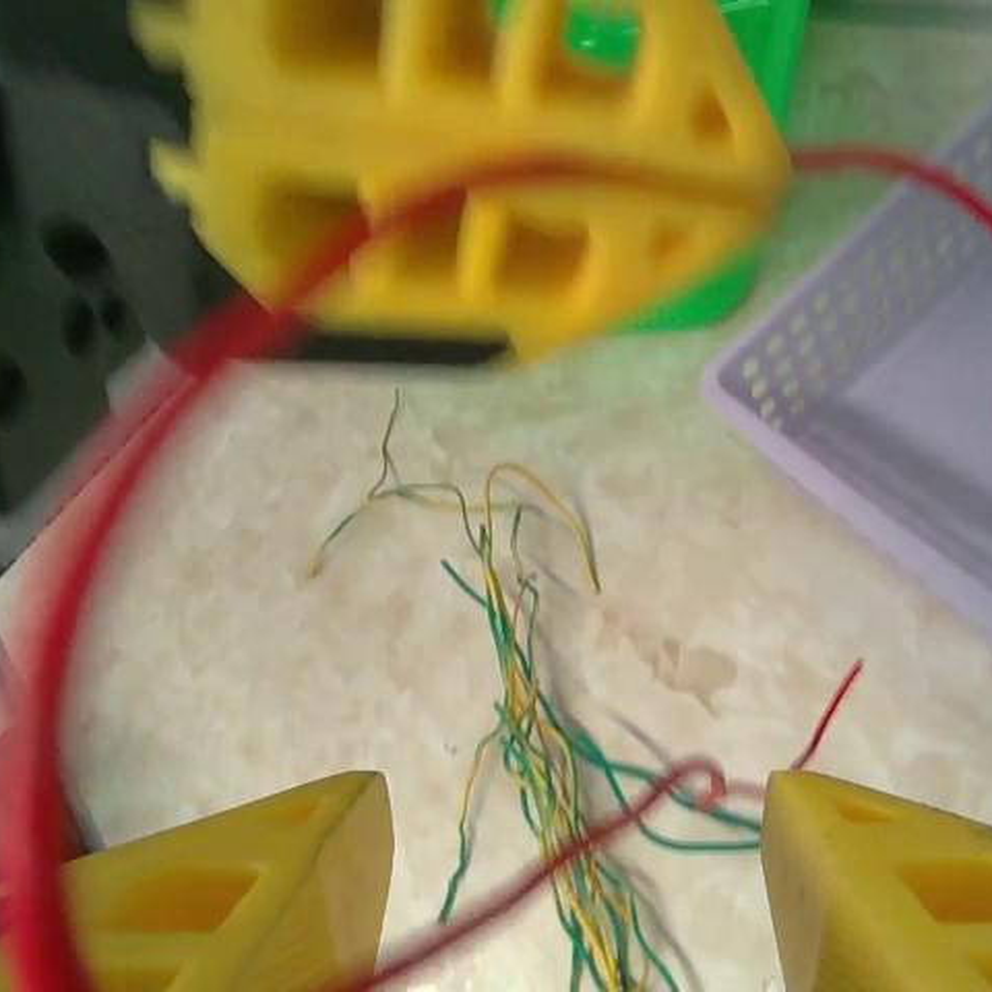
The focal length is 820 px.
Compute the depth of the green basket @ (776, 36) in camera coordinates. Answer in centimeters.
41.4 cm
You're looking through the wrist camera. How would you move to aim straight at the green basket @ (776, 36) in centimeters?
right 10.6 cm / up 10.9 cm
